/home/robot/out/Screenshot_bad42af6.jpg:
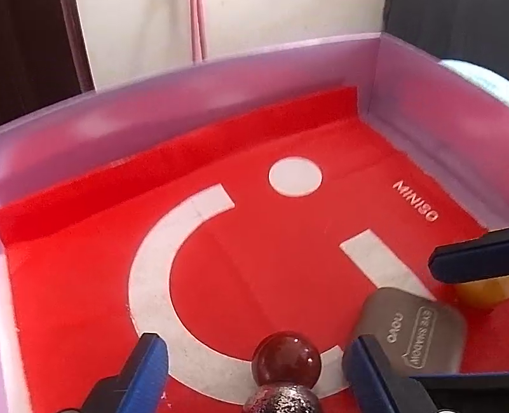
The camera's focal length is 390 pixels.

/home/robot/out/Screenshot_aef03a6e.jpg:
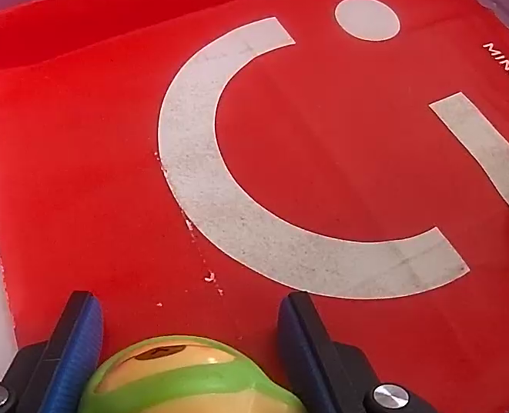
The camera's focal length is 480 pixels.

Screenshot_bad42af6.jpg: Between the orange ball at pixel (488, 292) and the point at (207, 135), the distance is 17.2cm.
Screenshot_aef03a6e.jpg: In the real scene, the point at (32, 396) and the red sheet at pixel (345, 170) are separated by 12.0cm, point to point.
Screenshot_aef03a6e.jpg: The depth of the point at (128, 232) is 14.1cm.
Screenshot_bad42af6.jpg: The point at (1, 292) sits 17.7cm from the camera.
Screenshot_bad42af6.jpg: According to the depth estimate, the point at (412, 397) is 8.0cm from the camera.
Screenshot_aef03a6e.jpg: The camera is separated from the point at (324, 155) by 16.3cm.
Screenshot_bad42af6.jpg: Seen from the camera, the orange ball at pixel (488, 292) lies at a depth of 15.0cm.
